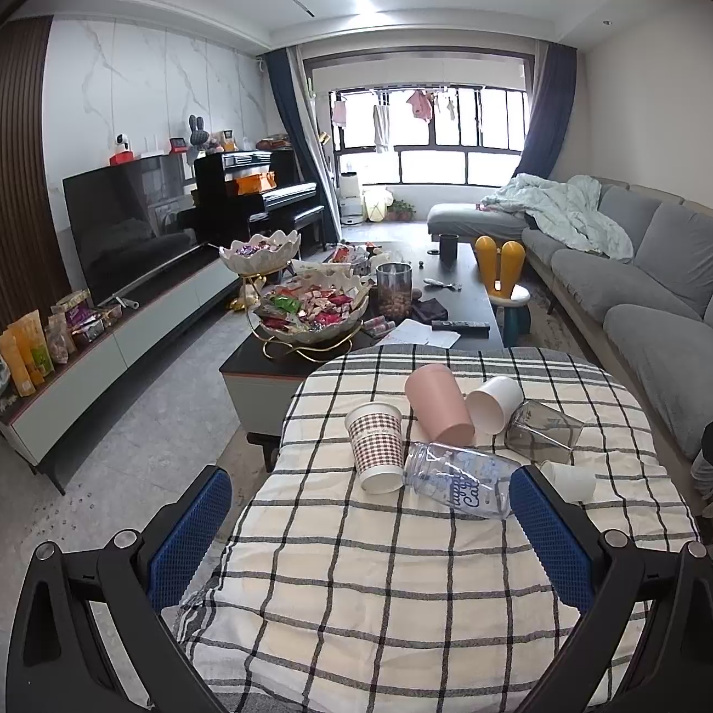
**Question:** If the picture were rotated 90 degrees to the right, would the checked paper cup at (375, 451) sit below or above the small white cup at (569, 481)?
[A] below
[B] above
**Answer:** [B]

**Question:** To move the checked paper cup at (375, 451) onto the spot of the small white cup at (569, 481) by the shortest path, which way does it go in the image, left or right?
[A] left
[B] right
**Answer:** [B]

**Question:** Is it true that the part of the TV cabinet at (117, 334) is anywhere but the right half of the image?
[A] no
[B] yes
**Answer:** [B]

